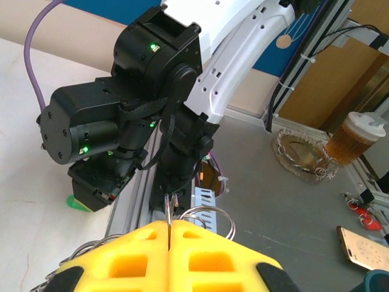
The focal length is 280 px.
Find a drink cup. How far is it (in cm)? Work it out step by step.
Location: (356, 136)
Edge pixels: (343, 122), (365, 149)
Size in pixels = √((365 − 343)² + (149 − 122)²) = 35 px
Real size ≈ 8.4 cm
Depth = focal length × real size ÷ size in pixels = 280 × 8.4 ÷ 35 = 67.2 cm
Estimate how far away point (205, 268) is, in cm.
7.3
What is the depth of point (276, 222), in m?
0.52
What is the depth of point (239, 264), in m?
0.06
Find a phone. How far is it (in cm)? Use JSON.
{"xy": [363, 246], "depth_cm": 51.5}
